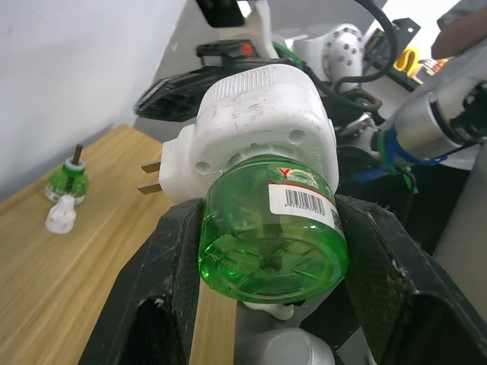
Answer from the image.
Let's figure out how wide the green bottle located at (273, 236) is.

Looks like 0.039 meters.

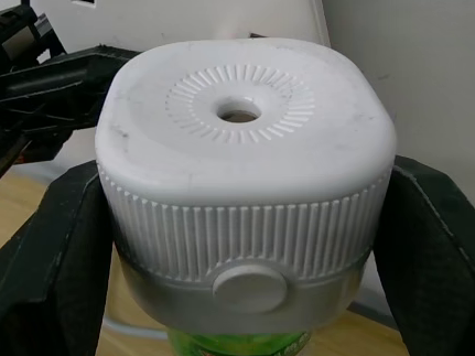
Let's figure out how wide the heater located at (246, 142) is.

Looks like 0.049 meters.

